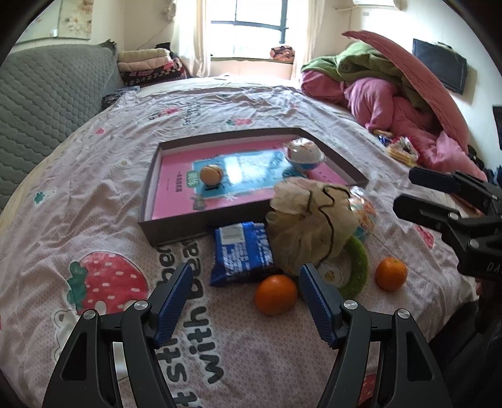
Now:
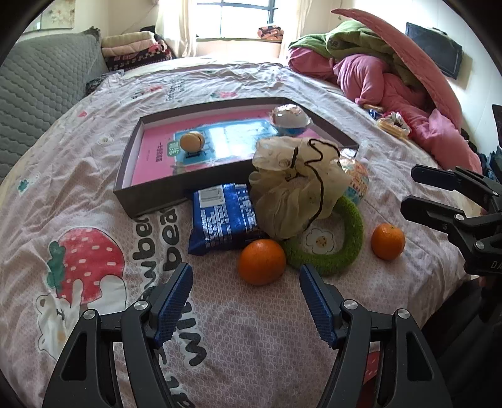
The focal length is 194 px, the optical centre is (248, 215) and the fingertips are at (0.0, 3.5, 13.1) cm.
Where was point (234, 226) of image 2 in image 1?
[253, 263]
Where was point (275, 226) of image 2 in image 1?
[289, 263]
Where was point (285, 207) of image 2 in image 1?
[299, 247]
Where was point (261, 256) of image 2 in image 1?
[275, 288]
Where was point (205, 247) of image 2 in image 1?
[225, 281]
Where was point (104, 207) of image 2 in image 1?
[126, 233]
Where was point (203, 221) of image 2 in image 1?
[224, 257]
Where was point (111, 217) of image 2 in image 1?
[134, 244]
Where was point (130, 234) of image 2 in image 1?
[153, 264]
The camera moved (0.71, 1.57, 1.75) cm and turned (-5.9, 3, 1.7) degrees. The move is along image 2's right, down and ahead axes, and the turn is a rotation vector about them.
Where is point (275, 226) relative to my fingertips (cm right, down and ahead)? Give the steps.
Match in image 1: (289, 263)
Lens distortion: too large to triangulate
Depth by eye ≈ 15.2 cm
Right of the camera = (x − centre x) × depth ÷ focal length = (275 − 248) × 15.2 ÷ 194 = 2.1 cm
Down from the camera = (y − centre y) × depth ÷ focal length = (226 − 215) × 15.2 ÷ 194 = 0.9 cm
From the fingertips = (right, down, depth) − fingertips = (2.1, 0.9, 15.2) − (0.0, 3.5, 13.1) = (2.1, -2.6, 2.1) cm
Is that point where the fingertips would close? no
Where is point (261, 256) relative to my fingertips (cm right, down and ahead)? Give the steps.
Match in image 1: (275, 288)
Lens distortion: too large to triangulate
Depth by eye ≈ 13.9 cm
Right of the camera = (x − centre x) × depth ÷ focal length = (261 − 248) × 13.9 ÷ 194 = 0.9 cm
Down from the camera = (y − centre y) × depth ÷ focal length = (256 − 215) × 13.9 ÷ 194 = 2.9 cm
From the fingertips = (right, down, depth) − fingertips = (0.9, 2.9, 13.9) − (0.0, 3.5, 13.1) = (0.9, -0.6, 0.8) cm
Is that point where the fingertips would close? maybe
